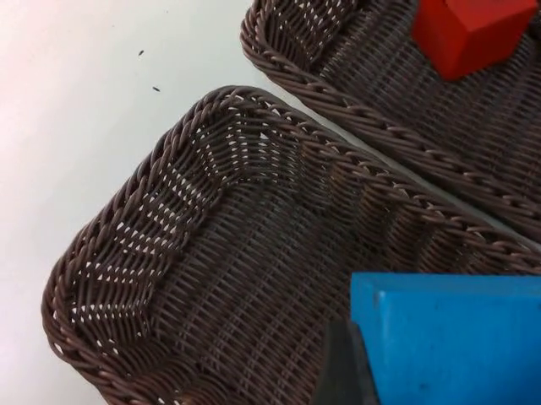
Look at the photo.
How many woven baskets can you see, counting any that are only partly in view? There are two woven baskets in view.
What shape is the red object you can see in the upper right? A cube-like block
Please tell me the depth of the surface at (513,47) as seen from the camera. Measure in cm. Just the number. 34.1
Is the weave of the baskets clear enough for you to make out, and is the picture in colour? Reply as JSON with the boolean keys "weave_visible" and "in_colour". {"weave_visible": true, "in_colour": true}
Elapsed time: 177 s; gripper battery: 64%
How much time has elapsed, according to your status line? 177 s
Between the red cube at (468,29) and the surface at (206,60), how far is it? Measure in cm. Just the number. 19.4
